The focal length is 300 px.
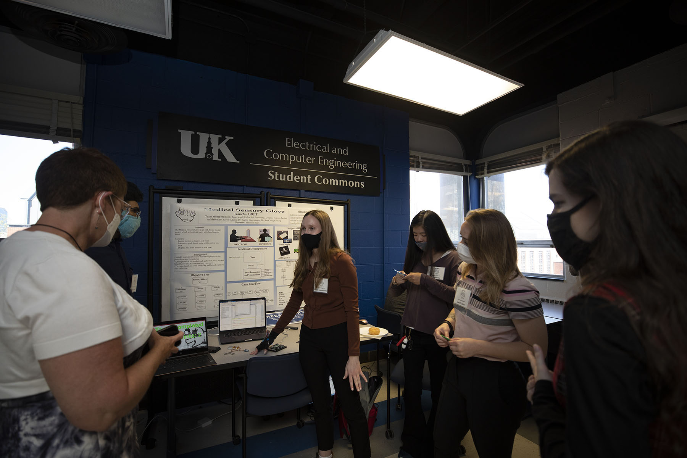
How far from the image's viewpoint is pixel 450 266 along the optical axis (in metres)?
2.16

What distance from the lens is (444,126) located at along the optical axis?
15.3 ft

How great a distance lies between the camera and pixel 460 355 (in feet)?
4.39

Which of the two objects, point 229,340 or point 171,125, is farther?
point 171,125

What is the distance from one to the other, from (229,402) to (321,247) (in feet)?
6.52

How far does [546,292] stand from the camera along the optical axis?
3.94m

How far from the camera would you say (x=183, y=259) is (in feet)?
8.93

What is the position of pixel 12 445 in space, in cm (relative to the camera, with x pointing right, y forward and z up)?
(-84, 75, -55)

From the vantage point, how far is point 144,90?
2695 millimetres

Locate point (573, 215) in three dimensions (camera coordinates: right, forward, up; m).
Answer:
(0.54, 0.70, 0.03)

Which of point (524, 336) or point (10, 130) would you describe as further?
point (10, 130)

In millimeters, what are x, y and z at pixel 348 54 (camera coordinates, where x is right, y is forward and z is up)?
(53, 3293, 1926)

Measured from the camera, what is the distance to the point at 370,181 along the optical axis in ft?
12.2

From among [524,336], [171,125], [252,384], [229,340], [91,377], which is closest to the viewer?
[91,377]

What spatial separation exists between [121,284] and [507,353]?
2290 millimetres

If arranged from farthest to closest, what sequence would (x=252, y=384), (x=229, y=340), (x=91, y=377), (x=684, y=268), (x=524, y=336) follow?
(x=229, y=340) → (x=252, y=384) → (x=524, y=336) → (x=91, y=377) → (x=684, y=268)

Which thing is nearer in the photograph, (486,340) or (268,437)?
(486,340)

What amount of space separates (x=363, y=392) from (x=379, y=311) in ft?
3.07

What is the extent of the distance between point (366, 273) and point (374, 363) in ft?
3.54

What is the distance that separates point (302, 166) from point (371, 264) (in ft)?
4.77

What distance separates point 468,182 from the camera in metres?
4.92

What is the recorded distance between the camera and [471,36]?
9.41 feet

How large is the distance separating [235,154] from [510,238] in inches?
101
